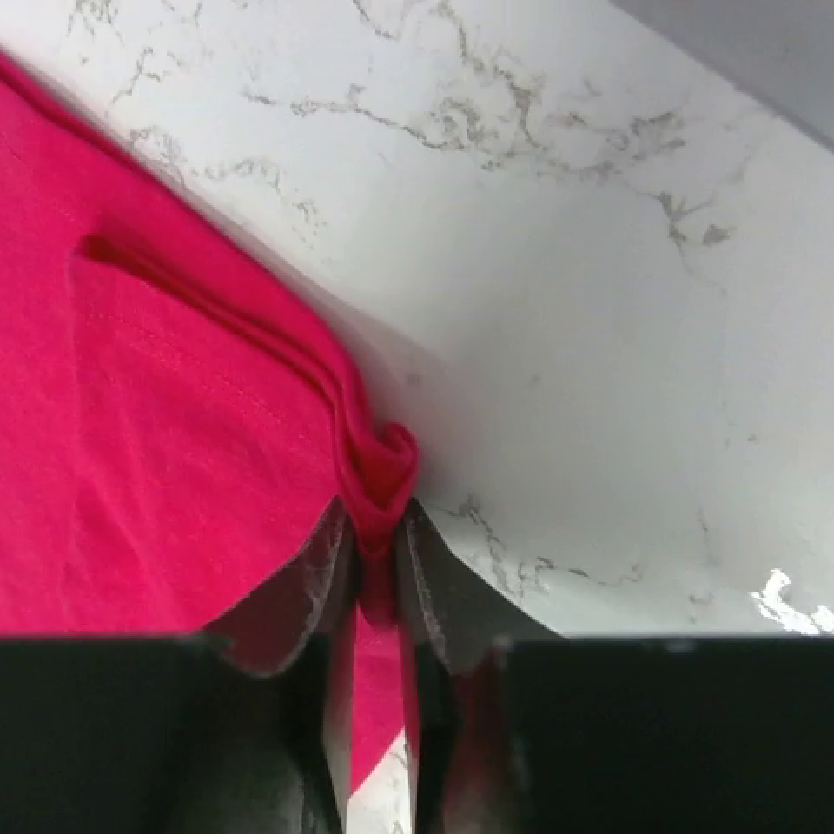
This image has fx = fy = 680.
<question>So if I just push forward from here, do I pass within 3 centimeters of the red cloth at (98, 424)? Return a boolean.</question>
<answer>false</answer>
